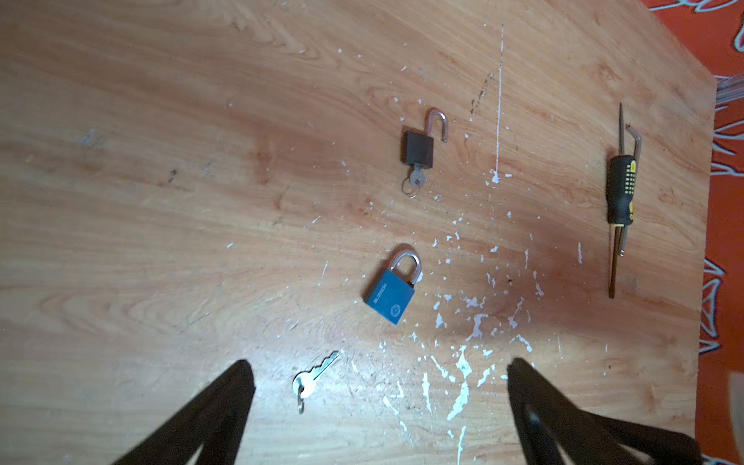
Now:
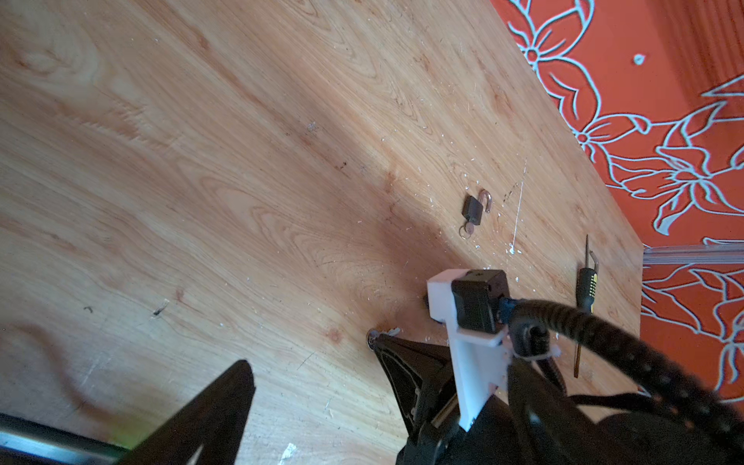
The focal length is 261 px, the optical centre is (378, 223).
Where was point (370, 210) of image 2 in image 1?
[243, 221]
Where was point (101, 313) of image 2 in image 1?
out of view
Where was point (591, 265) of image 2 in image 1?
[628, 146]
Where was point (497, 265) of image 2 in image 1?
[475, 208]
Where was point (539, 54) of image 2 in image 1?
out of view
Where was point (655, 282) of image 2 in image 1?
[735, 126]
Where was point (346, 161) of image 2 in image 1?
[176, 167]
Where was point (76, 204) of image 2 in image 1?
out of view
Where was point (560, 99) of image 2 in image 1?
out of view
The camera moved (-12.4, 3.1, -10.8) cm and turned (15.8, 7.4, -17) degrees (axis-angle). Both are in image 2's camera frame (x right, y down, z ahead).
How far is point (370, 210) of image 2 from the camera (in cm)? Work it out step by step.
Same point in image 1: (243, 221)
Lens distortion: small
Without the rotation = (243, 221) rotated by (-15.8, -7.4, 17) degrees = (191, 247)
Disparity in x = 191 - 370 = -179 px
Pixels from centre = 191 - 378 = -187 px
Depth = (focal length * move right - pixels from centre * move ahead) / disparity = (261 * (-12.4) - (-187) * (-10.8)) / (-179) = (-3236.4 - 2019.6) / (-179) = -5256 / (-179) = 29.4 cm
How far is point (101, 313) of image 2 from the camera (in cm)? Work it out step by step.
Same point in image 1: out of view, so can't triangulate
Depth by eye: about 17.4 cm
